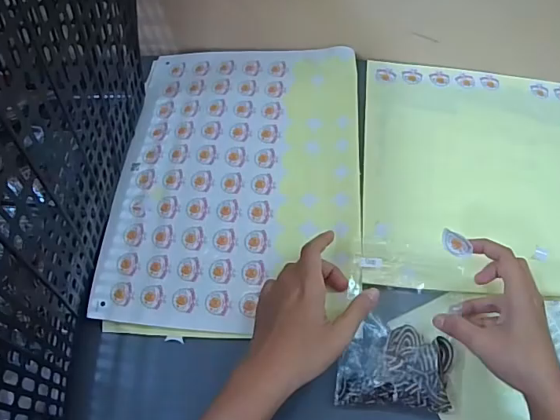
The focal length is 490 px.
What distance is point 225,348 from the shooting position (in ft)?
1.347

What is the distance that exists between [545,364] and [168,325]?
30.6cm

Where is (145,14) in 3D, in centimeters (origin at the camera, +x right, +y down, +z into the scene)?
(-16.6, -22.3, 51.9)

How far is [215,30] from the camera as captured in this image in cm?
54.4

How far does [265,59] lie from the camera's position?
55.1cm

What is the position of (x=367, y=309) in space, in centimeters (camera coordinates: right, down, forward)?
(6.7, 7.9, 37.1)

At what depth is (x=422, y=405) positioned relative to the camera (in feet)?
1.150

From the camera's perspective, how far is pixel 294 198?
1.519 ft

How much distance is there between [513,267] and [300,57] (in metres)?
0.346

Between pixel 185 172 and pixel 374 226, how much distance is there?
19.5 centimetres

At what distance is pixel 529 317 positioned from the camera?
0.308 metres

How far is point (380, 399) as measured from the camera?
36.0cm

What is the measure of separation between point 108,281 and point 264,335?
0.172 meters

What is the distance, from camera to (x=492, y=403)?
354 millimetres

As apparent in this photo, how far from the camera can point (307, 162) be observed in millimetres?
479

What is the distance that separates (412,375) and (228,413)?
148 millimetres

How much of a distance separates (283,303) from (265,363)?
0.051 meters

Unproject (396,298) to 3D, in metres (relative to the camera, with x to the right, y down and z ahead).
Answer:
(0.098, 0.076, 0.402)
